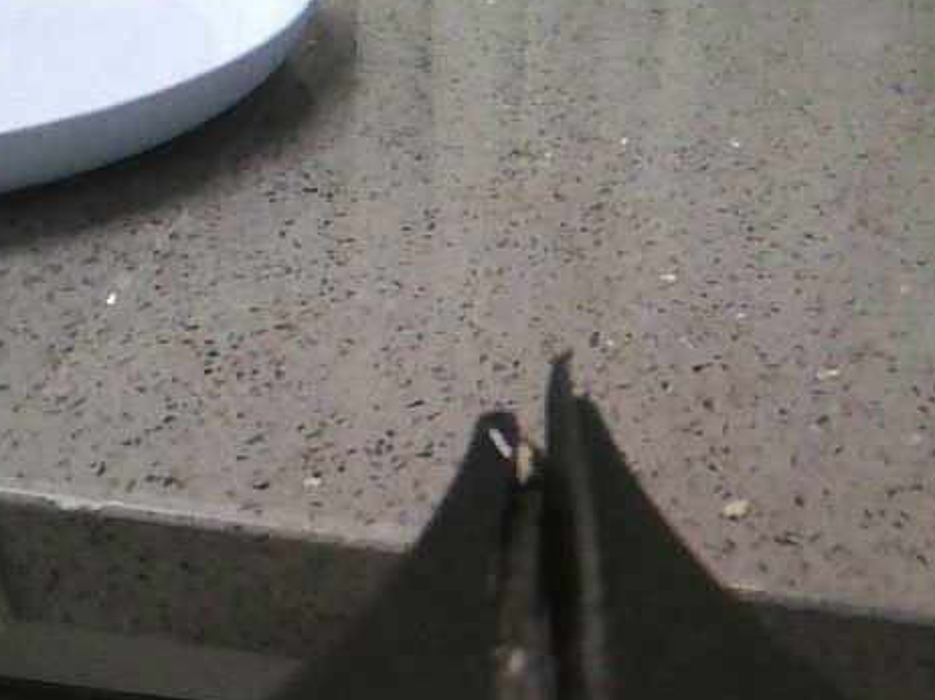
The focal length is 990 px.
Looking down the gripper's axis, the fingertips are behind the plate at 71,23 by 0.256 m.
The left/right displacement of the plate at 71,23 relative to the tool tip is 0.164 m to the left.
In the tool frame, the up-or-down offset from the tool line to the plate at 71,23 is 0.009 m up.
